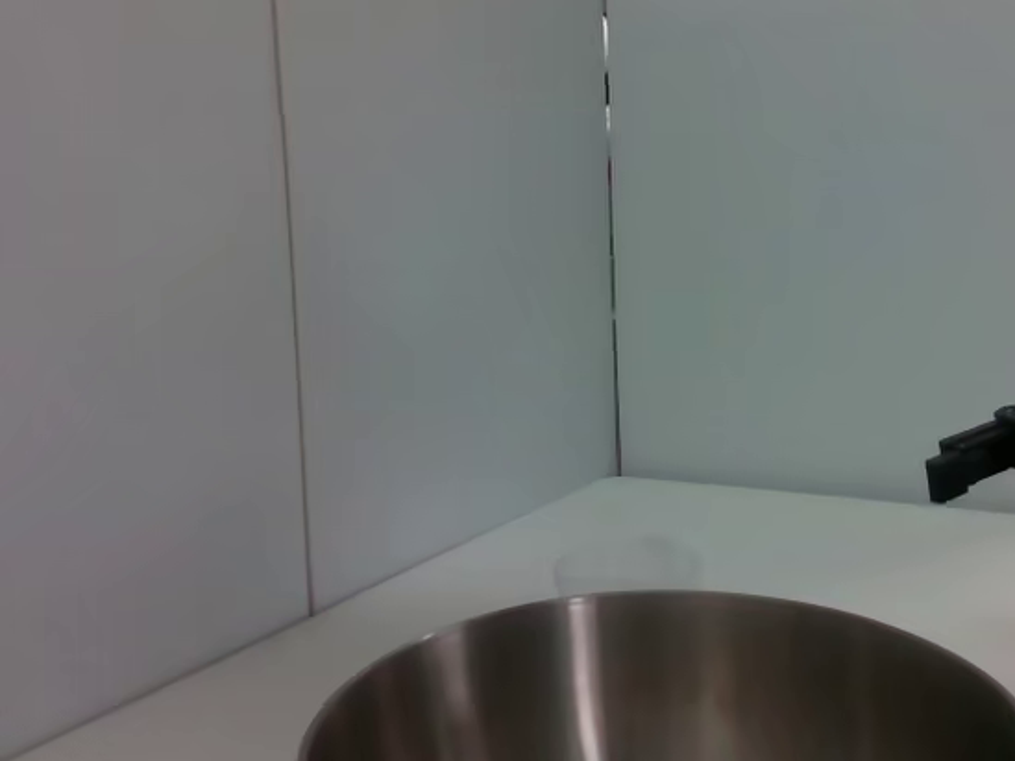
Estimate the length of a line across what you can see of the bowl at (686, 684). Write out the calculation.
Real size ≈ 20.6 cm
Edge pixels: (354, 677), (990, 677)
Apparent size = 990 − 354 = 636 px
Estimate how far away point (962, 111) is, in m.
0.874
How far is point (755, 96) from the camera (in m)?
0.958
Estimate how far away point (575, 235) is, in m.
0.986
